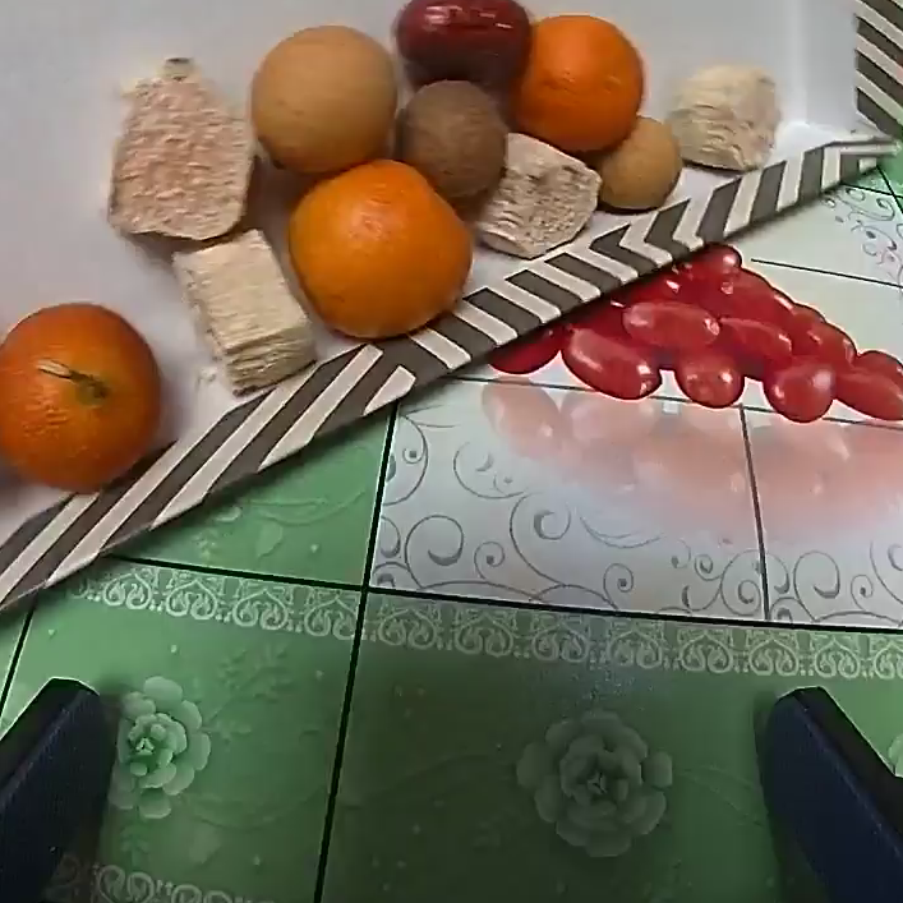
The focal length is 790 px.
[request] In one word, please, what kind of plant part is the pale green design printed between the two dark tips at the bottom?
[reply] Flower
[request] I'm about to grab the tan block @ (243, 309). How wide is it? Use a full sentence.
[reply] The tan block @ (243, 309) has a width of 1.6 cm.
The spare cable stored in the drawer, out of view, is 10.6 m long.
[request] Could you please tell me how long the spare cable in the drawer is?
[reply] 10.6 m
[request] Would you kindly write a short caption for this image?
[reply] A gripper approaches an assortment of fruit and pale chunks behind a striped border.
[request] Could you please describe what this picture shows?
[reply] Several round fruits and some rough, pale chunks sit in a white area with a striped edge, beside a green and white patterned covering, with two dark gripper tips at the bottom.
